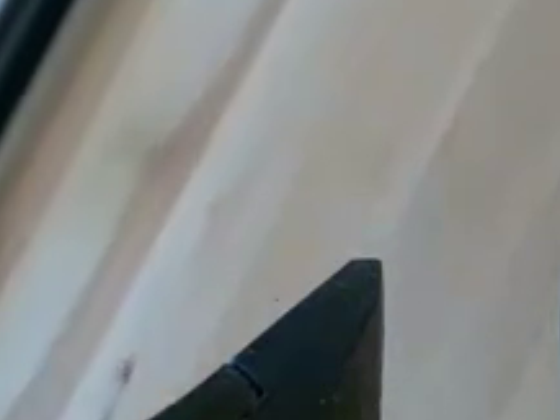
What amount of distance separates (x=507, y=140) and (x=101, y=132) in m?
0.180

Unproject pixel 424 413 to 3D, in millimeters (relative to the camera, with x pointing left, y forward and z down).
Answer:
(-54, 311, 75)

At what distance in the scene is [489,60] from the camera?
311 mm

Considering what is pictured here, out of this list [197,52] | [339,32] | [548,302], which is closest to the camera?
[548,302]

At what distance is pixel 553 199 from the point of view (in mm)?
296

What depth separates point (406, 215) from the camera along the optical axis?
320 mm

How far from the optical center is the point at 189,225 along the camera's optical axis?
36.0 cm

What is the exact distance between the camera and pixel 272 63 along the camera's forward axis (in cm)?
35.1

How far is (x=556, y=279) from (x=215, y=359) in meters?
0.141

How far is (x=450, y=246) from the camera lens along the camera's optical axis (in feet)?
1.023

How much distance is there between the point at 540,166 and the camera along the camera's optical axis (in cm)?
29.9

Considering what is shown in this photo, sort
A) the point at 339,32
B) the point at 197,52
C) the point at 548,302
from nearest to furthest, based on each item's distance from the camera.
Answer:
the point at 548,302 → the point at 339,32 → the point at 197,52

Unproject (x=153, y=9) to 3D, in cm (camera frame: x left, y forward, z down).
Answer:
(5.5, 37.8, -9.0)

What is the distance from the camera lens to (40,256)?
0.391 metres

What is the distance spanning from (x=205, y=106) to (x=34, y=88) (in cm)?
8.9

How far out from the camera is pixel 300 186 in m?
0.340

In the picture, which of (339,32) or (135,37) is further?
(135,37)

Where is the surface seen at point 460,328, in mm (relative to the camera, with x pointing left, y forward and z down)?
(-67, 308, 44)

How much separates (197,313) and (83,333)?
0.055 metres

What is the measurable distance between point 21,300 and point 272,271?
12.1cm

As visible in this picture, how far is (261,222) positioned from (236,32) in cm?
8.3

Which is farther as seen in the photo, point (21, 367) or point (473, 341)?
point (21, 367)

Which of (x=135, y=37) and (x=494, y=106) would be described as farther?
(x=135, y=37)
